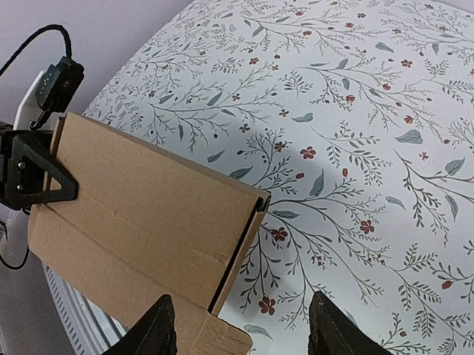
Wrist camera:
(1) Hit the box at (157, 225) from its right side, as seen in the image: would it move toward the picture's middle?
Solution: no
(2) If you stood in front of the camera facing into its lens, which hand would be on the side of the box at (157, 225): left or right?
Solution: right
